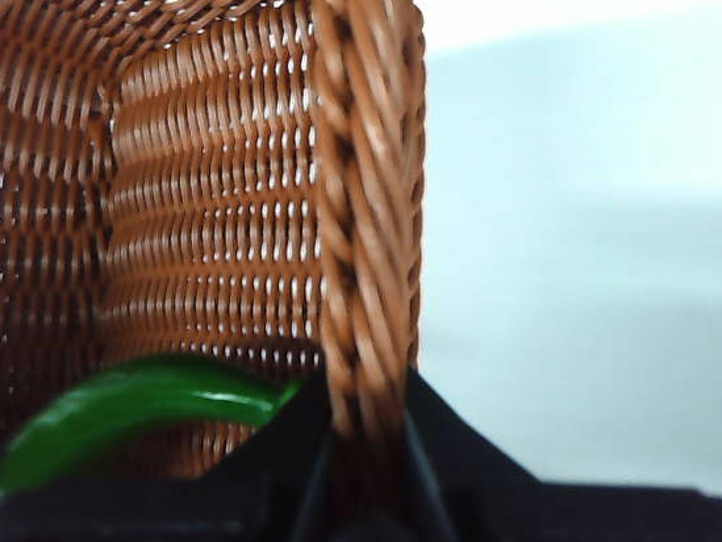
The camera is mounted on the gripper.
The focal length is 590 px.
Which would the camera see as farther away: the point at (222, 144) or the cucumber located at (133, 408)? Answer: point at (222, 144)
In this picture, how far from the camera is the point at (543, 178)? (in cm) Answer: 30.5
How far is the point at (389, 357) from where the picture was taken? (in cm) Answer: 9.4
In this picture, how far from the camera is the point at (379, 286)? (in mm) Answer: 93
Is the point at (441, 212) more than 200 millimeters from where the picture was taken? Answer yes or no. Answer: Yes.
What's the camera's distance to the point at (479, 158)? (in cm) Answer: 32.3
